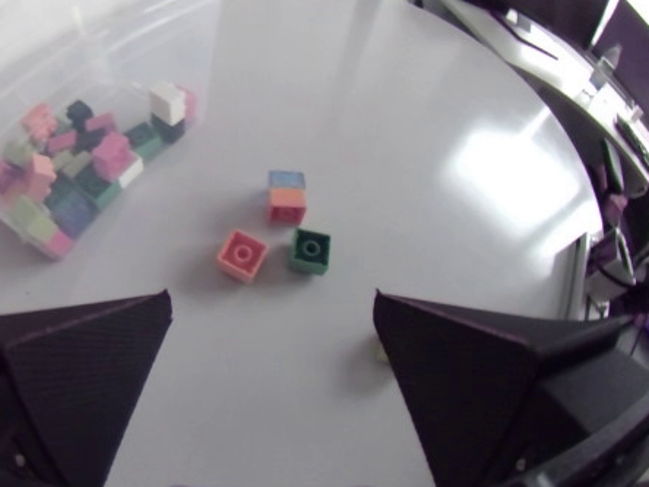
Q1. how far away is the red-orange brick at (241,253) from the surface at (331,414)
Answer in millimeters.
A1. 151 millimeters

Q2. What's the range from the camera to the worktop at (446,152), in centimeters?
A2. 42.2 centimeters

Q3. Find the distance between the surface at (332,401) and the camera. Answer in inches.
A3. 9.6 inches

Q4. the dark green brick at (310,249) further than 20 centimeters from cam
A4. yes

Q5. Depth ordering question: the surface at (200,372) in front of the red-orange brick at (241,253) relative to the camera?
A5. yes

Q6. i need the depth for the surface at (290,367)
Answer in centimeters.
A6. 24.9 centimeters

